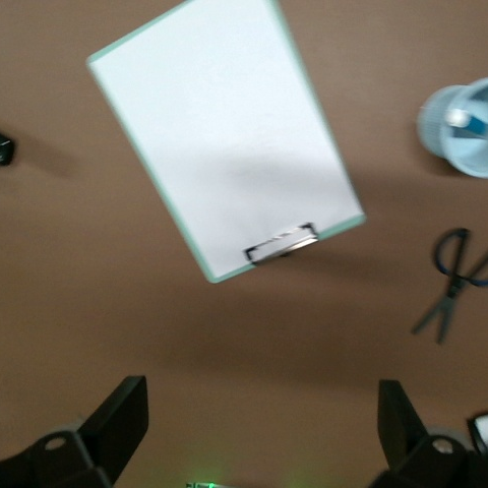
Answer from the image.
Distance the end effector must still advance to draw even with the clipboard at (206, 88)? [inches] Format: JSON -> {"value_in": 12.6}
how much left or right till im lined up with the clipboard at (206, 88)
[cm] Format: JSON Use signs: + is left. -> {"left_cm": 8.6}
